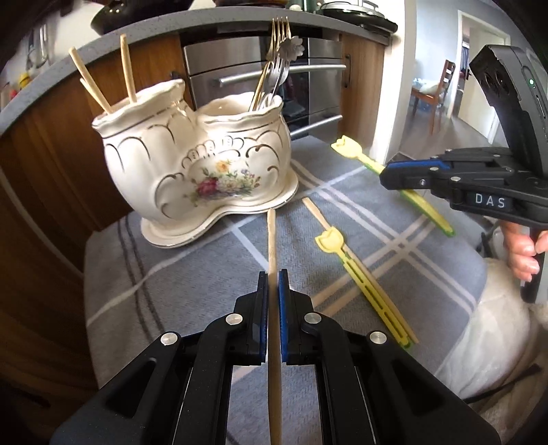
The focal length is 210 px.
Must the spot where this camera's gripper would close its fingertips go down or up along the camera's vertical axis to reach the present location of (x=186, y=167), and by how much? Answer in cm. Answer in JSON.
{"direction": "up", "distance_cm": 8.0}

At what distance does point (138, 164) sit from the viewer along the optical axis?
124mm

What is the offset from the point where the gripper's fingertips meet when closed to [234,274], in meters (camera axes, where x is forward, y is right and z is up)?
(0.058, -0.036, -0.009)

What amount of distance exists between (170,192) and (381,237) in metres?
0.207

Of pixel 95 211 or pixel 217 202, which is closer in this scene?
pixel 217 202

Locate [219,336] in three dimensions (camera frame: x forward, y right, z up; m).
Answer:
(0.068, -0.020, -0.040)

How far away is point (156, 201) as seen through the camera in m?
0.150

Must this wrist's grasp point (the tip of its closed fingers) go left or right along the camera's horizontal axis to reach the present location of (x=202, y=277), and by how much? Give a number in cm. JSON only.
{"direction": "left", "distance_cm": 6.8}

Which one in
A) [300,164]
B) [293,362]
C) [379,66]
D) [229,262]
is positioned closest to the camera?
[293,362]

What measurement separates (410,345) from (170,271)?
23.2 centimetres

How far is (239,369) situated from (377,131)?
1321 millimetres

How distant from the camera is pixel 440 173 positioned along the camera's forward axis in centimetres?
10.4

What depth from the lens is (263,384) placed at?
12.3 centimetres

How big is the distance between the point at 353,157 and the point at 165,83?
186 mm

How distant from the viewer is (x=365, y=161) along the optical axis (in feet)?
0.548

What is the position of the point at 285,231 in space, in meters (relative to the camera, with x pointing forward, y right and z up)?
(0.219, 0.011, -0.005)

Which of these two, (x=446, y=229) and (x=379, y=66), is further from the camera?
(x=379, y=66)

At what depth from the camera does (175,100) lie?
0.409ft

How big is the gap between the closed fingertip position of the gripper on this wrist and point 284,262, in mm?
65

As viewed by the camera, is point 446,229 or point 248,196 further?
point 248,196

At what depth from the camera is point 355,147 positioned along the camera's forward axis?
17.1 cm

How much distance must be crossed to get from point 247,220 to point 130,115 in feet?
0.529

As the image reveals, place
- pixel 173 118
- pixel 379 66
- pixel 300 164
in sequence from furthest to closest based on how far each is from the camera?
pixel 379 66 > pixel 300 164 > pixel 173 118

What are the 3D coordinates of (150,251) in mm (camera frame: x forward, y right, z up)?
(208, -139, -28)

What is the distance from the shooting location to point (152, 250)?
0.208 meters

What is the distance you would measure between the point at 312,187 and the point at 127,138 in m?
0.214

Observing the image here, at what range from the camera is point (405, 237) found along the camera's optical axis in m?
0.200
